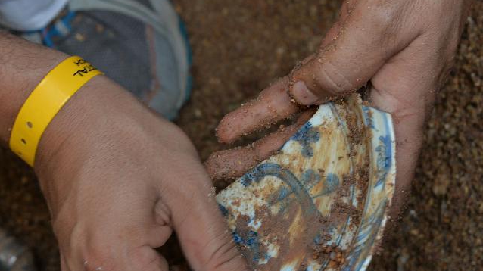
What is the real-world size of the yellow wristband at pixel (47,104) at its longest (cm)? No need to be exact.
6 cm end to end.
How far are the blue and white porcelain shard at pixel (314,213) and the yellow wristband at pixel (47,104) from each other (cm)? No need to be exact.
~15 cm
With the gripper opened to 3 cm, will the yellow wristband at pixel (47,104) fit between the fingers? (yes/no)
Yes.
